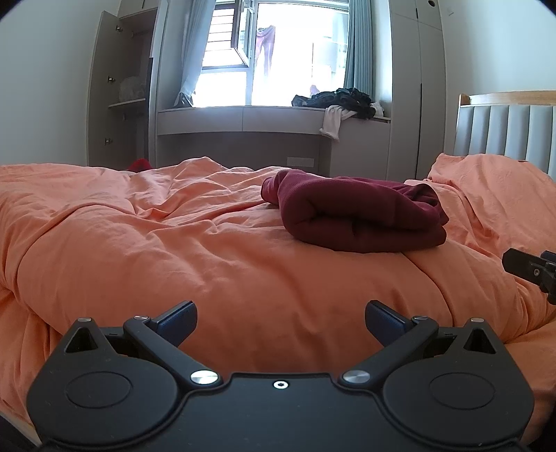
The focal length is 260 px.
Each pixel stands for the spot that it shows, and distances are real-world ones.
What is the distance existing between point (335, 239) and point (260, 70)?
2683mm

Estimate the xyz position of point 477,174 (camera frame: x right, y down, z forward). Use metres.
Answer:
(0.615, -0.203, 0.631)

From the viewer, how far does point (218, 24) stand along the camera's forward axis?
1918mm

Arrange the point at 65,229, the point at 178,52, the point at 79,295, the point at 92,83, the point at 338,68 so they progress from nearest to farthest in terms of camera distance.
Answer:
the point at 79,295, the point at 65,229, the point at 92,83, the point at 178,52, the point at 338,68

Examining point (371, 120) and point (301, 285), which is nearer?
point (301, 285)

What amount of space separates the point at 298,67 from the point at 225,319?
279.4cm

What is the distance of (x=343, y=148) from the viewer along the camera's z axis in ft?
6.033

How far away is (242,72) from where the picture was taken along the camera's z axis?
2.188 meters

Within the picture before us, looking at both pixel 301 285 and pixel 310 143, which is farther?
pixel 310 143

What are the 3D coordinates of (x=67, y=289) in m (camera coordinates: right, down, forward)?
(-0.212, 0.049, 0.185)

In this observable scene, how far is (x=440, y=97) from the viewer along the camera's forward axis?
5.471 feet

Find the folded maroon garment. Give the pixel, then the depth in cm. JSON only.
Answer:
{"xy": [354, 216], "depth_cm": 25.5}

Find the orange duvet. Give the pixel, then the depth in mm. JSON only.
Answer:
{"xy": [181, 250], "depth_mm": 238}

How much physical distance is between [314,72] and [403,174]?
1421 mm

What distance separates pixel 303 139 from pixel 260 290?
2.336 m

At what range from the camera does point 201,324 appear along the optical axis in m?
0.174

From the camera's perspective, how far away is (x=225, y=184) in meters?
0.658

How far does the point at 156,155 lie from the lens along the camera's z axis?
177.7 centimetres

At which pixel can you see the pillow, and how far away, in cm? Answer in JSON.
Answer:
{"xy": [493, 188], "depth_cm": 54.0}

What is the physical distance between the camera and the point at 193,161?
799mm
